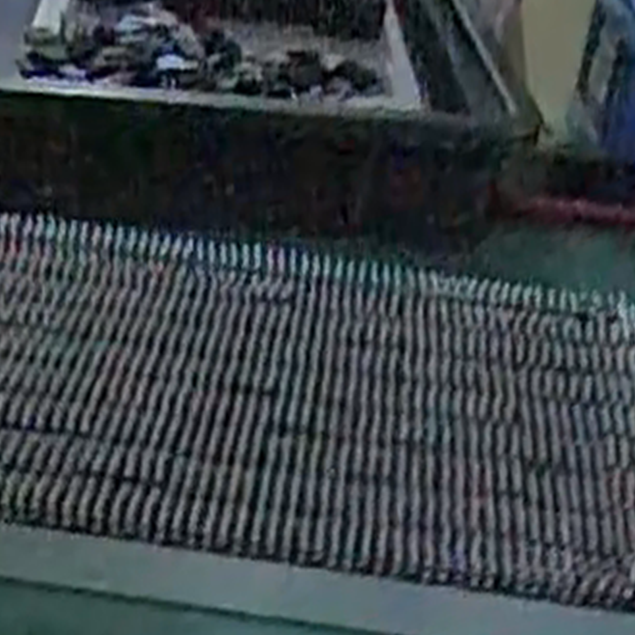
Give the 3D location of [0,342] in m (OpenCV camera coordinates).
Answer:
(-0.129, 0.010, 0.573)

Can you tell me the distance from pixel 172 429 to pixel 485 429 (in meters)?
0.128

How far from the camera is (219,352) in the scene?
1.965ft

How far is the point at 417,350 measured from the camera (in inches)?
24.47

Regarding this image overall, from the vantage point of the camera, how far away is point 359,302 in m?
0.649

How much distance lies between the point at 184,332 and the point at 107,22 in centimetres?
37.2

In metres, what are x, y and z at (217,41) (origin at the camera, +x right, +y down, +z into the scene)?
(-0.063, -0.172, 0.902)

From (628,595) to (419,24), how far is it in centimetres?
60.4

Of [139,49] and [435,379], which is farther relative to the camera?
[139,49]

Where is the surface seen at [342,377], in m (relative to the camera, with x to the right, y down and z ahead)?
(0.010, 0.025, 0.595)

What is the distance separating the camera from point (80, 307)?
608 mm

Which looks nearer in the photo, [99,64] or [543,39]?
[99,64]

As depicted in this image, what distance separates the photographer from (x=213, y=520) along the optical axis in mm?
500

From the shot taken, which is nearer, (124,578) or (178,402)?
(124,578)

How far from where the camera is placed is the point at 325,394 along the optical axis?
582mm

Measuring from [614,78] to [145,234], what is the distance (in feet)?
1.541

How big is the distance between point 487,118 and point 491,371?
0.239 m

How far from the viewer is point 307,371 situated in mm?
595

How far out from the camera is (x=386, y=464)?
0.546 metres

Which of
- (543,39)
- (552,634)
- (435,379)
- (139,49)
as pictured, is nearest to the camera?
(552,634)

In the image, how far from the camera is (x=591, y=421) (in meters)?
0.589

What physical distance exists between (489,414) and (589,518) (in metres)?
0.073

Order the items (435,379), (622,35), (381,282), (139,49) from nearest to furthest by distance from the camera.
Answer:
(435,379)
(381,282)
(139,49)
(622,35)
